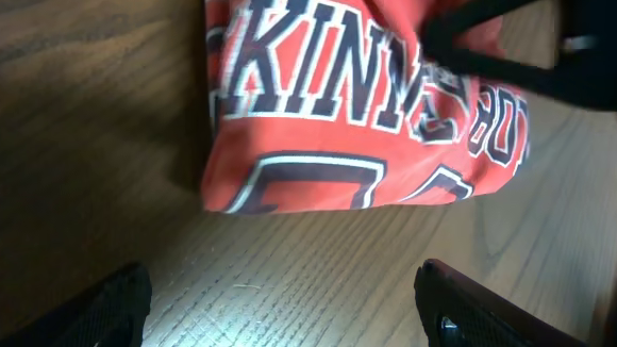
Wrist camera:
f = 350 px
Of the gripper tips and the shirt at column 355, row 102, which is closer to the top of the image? the shirt at column 355, row 102
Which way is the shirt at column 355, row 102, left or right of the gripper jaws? right
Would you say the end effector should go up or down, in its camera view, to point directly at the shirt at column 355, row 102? up
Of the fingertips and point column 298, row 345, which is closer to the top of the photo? the fingertips
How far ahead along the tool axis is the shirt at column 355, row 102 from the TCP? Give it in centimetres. 6.0
